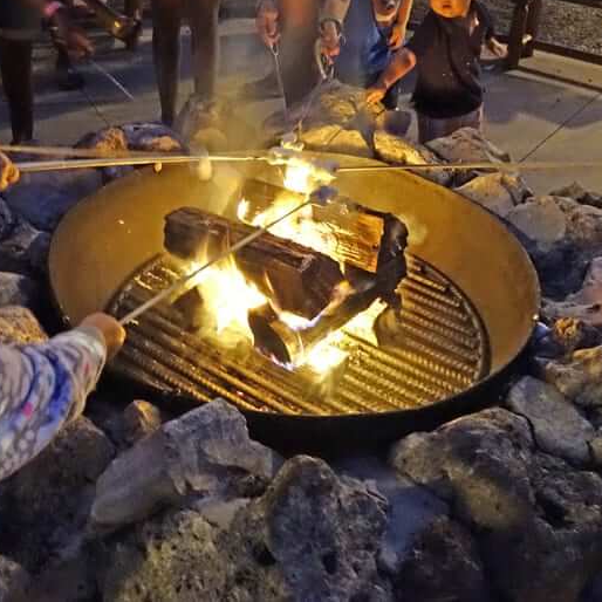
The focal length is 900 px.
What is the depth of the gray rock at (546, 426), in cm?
209.2
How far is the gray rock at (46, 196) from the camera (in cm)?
285.2
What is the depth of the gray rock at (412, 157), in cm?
318.4
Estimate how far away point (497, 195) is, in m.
3.012
